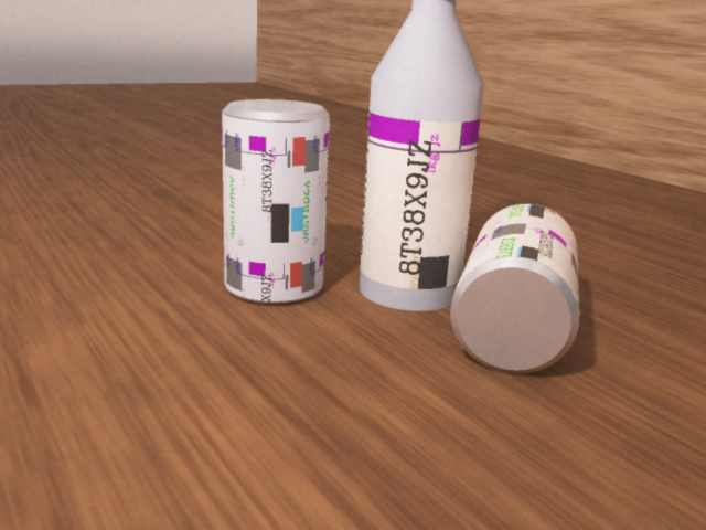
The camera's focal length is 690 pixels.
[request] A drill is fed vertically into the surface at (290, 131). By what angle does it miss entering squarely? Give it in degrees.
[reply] 90 deg
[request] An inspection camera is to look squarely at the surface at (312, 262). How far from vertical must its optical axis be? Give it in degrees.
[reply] 90 deg
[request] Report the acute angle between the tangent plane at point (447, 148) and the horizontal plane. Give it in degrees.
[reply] 90 deg
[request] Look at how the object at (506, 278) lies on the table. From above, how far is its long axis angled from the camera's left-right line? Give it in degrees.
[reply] 73 deg
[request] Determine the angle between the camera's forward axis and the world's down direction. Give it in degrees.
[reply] 70 deg
